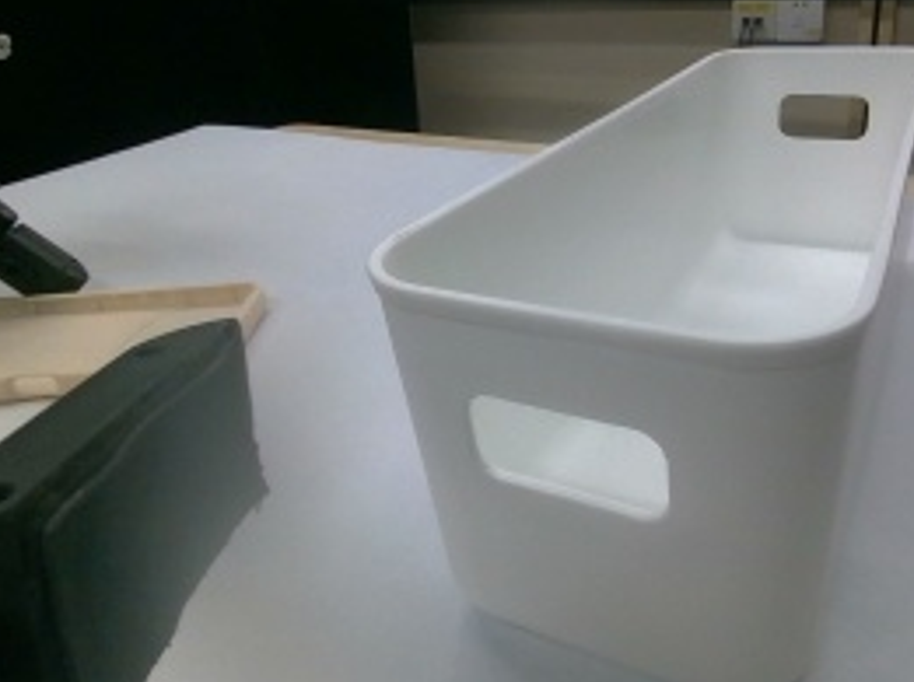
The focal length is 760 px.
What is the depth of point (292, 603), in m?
0.20
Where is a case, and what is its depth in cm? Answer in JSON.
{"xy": [22, 337], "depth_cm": 35.1}
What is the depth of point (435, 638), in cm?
18.6
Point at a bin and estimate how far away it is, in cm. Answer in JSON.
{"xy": [688, 347], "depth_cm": 11.8}
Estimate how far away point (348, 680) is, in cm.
17.7
